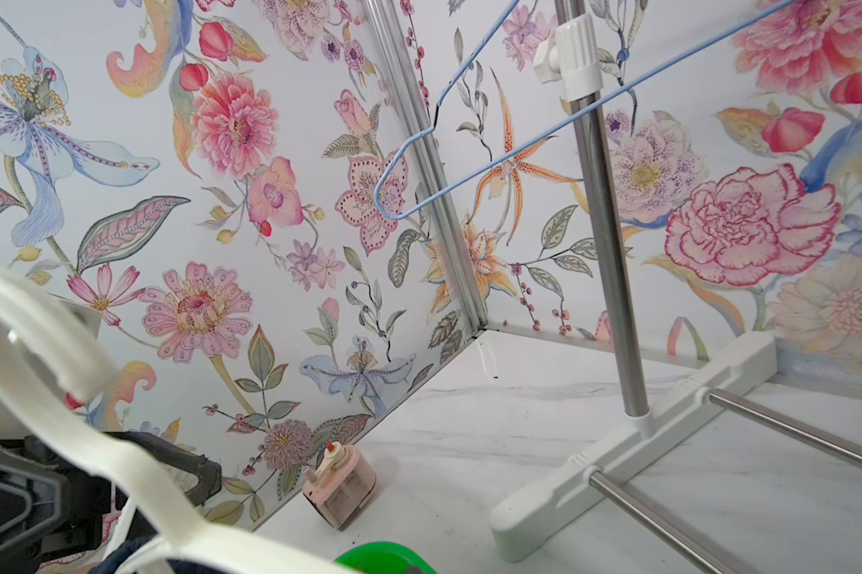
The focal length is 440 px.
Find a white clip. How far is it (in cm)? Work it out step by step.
Pixel: (568, 59)
Opposite edges: (533, 65), (598, 54)
Size in pixels = √((598 − 533)² + (65 − 54)²) = 66 px
Actual size ≈ 4.9 cm
Distance = focal length × actual size ÷ size in pixels = 440 × 4.9 ÷ 66 = 32.7 cm
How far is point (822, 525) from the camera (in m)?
0.362
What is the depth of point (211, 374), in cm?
66.1
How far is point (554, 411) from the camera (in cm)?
59.5
